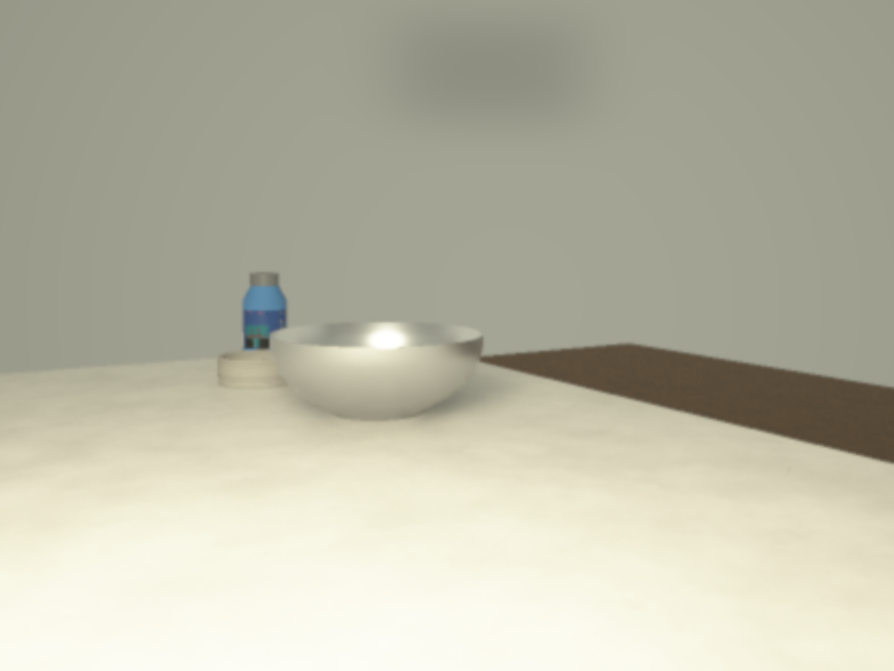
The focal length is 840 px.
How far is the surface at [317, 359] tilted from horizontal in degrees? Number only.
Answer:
82
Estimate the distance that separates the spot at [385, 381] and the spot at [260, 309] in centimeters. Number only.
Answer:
35.0
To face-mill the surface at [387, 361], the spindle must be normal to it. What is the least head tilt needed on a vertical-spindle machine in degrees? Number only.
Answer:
82
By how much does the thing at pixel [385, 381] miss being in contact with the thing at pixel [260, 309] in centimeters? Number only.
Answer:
19.2
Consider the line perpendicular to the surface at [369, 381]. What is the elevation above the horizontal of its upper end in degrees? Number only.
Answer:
27
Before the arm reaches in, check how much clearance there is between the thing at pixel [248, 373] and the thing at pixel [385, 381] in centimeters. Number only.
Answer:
6.2
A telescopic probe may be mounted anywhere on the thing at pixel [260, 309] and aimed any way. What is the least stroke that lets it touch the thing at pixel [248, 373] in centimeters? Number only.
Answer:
8.0
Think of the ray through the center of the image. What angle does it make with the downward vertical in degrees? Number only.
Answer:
83
